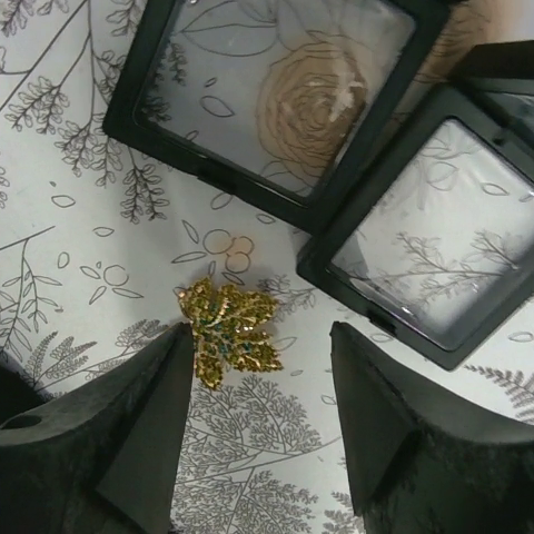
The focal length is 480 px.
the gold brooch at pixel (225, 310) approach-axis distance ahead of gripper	1.3cm
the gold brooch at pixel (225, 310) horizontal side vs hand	Left
